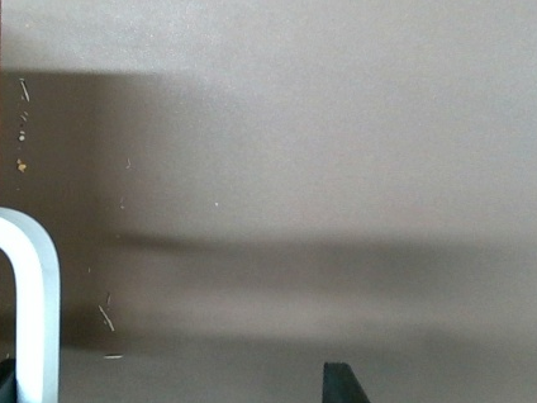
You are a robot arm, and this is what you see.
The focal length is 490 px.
For alignment with the white handle at (8, 228), how should the TCP move across and up or down in its own frame? No need to be exact. Don't use digits.
Answer: left: two inches and up: two inches
